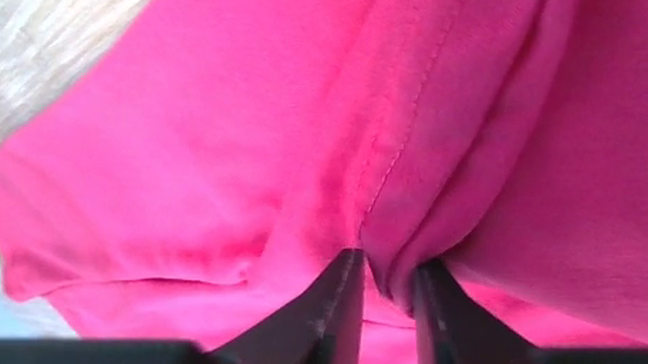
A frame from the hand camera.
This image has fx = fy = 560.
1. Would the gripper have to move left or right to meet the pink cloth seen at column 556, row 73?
right
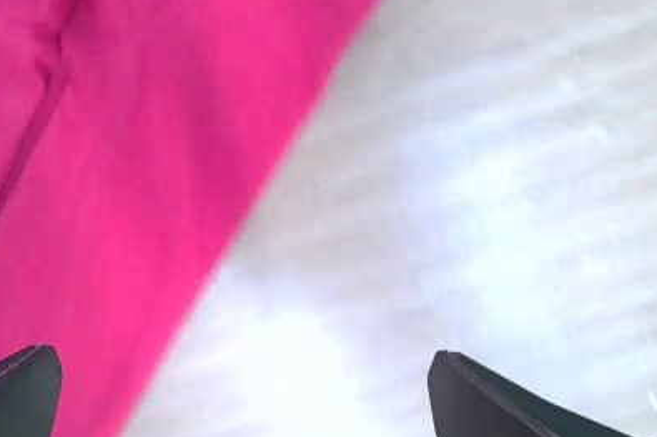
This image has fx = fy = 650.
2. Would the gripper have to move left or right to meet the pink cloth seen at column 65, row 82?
left
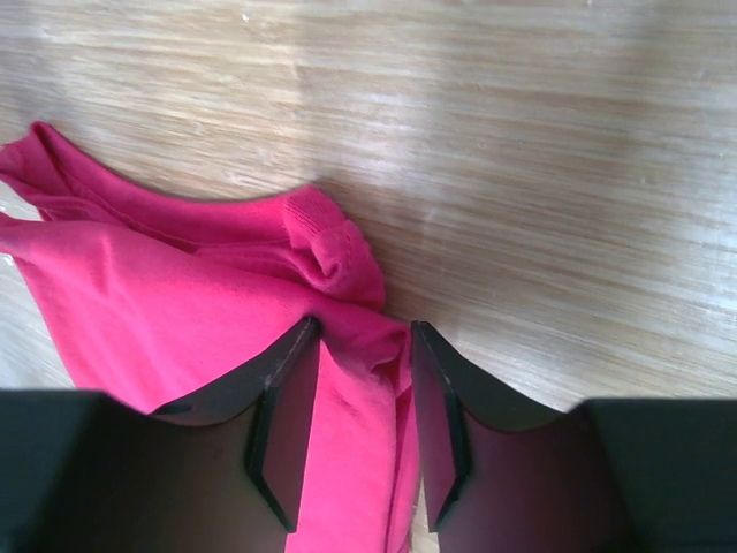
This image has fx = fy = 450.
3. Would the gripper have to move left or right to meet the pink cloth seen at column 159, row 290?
left
